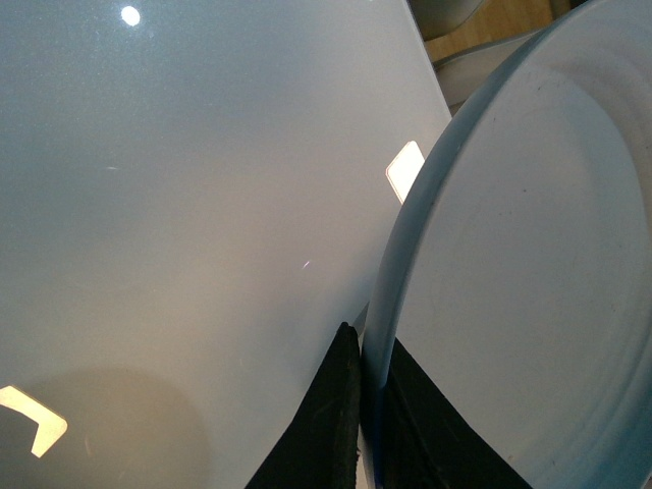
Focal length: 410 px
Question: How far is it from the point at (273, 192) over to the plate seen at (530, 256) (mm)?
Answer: approximately 314mm

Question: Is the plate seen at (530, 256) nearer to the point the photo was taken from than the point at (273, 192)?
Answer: yep

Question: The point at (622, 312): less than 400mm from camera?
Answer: yep

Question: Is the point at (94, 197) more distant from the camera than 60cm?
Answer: nope

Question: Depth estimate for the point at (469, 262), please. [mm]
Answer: approximately 122mm

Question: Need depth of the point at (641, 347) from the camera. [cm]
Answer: approximately 19.4cm

